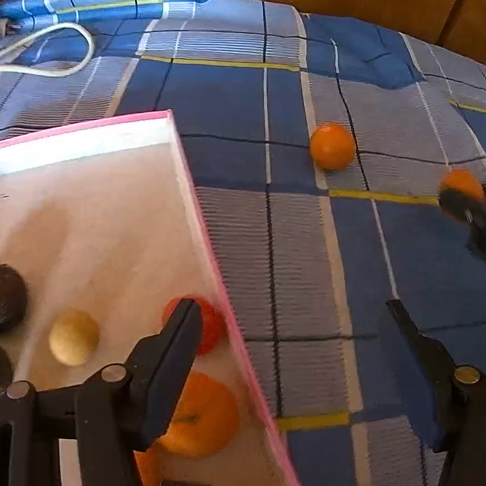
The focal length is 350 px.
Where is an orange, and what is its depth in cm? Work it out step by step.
Pixel: (331, 142)
Opposite edges: (309, 146), (355, 146)
Span in pixels = 355 - 309 = 46 px
Real span ≈ 3.5 cm
Depth = focal length × real span / span in pixels = 350 × 3.5 / 46 = 26.6 cm
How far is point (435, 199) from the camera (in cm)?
27.2
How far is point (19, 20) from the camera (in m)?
0.321
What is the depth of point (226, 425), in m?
0.123
